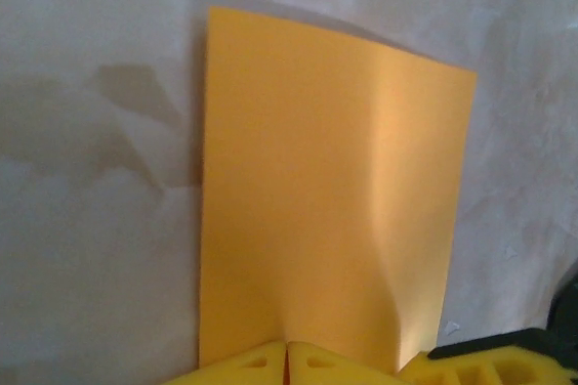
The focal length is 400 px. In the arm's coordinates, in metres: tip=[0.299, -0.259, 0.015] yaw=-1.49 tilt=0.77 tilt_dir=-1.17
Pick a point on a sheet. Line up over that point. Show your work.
Sheet: at (331, 190)
Going straight down, the gripper lands at: (282, 358)
Error right in the image: about 0.013 m
Error up in the image: about 0.039 m
Image right, in the arm's axes = (cos(yaw), sin(yaw)) = (cos(-1.49), sin(-1.49)) = (0.081, -0.997)
Image up, in the arm's axes = (-sin(yaw), cos(yaw)) = (0.997, 0.081)
Move = error right * image right + error up * image up = 0.013 * (0.081, -0.997) + 0.039 * (0.997, 0.081) = (0.040, -0.010) m
New position = tip + move = (0.299, -0.259) + (0.040, -0.010) = (0.339, -0.269) m
Distance to move = sqrt(0.040^2 + (-0.010)^2) = 0.041 m
Lined up before the move (within 0.02 m)? 0.041 >= 0.02, so no
